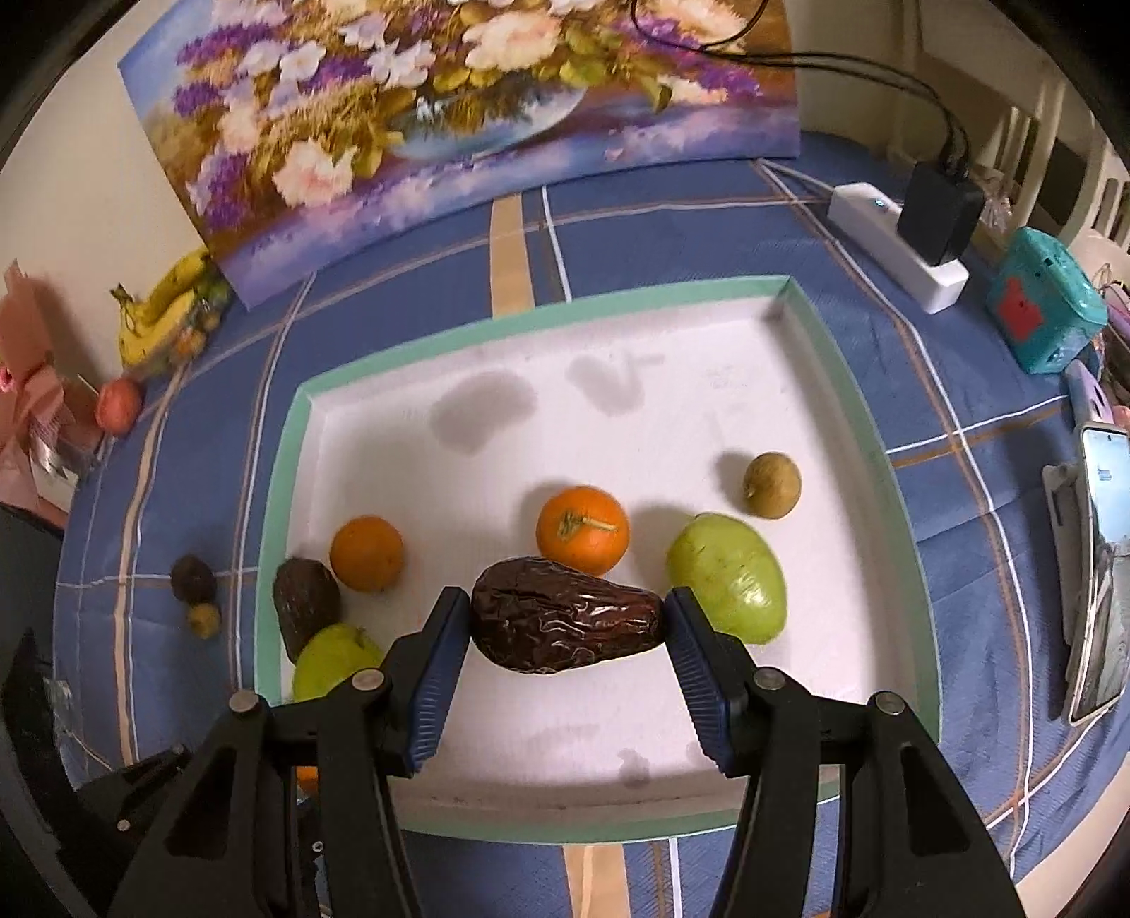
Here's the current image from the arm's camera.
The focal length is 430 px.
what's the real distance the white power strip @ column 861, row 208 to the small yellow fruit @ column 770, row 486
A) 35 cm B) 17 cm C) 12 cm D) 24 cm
D)
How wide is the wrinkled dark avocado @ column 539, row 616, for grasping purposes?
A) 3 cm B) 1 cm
A)
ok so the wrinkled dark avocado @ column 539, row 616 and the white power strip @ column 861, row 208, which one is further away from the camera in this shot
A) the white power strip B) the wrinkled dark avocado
A)
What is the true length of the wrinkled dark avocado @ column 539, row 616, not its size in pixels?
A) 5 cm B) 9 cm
A)
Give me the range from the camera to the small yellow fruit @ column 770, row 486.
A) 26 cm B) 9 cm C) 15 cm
C)
